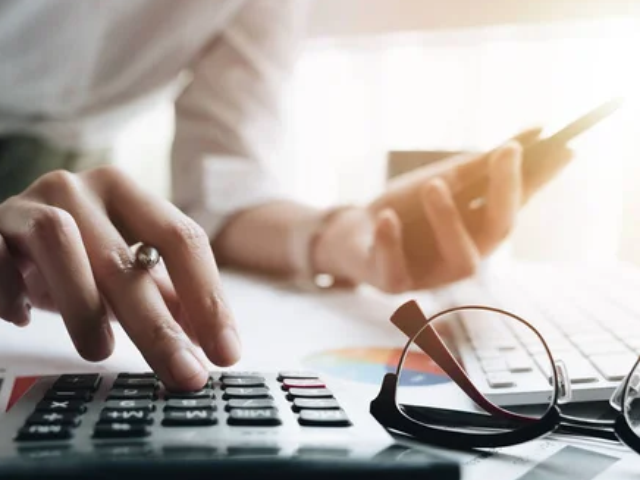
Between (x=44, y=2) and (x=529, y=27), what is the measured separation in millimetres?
477

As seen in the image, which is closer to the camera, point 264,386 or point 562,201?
point 264,386

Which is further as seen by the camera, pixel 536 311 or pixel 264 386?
pixel 536 311

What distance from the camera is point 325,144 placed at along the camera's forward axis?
1.02 meters

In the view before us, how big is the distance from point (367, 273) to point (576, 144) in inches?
6.9

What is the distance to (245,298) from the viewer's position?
528 mm

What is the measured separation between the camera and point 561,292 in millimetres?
491

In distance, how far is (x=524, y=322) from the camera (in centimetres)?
27

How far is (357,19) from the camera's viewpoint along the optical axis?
0.87 meters

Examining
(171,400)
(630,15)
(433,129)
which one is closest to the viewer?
(171,400)

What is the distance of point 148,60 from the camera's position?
727mm

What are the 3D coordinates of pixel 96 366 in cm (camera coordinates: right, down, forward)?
(-11, 6, 33)

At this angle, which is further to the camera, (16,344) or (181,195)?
(181,195)

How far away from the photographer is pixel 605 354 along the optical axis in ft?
1.03

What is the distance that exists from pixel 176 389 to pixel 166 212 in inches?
4.4

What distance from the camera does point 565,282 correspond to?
538 millimetres

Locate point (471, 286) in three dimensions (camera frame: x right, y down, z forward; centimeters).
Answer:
(12, 4, 55)

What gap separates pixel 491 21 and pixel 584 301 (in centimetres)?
40

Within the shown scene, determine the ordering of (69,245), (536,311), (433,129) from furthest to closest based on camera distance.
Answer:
(433,129)
(536,311)
(69,245)

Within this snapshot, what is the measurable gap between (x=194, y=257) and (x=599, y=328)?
8.2 inches

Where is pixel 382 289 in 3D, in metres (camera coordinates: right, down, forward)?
(0.05, 0.04, 0.53)

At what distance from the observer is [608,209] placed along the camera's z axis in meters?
0.77

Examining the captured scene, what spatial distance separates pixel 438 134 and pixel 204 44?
0.31m
